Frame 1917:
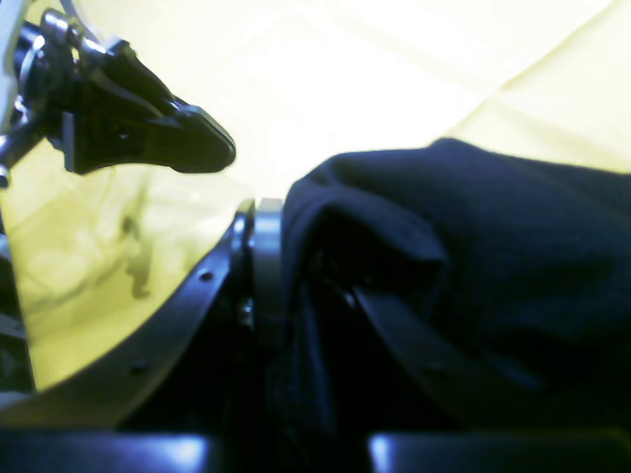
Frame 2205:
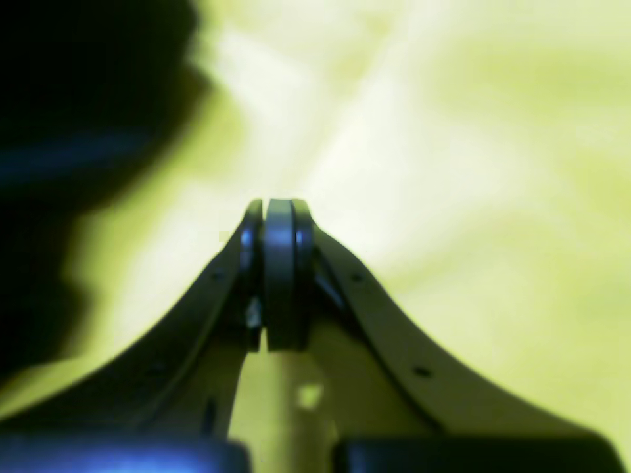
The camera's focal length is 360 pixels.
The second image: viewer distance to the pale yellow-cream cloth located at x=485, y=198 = 15.6 cm
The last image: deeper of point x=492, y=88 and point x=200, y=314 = Point x=492, y=88
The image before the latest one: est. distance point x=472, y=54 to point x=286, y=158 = 17.9 cm
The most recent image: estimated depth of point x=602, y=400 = 15.7 cm
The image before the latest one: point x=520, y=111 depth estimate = 27.9 cm
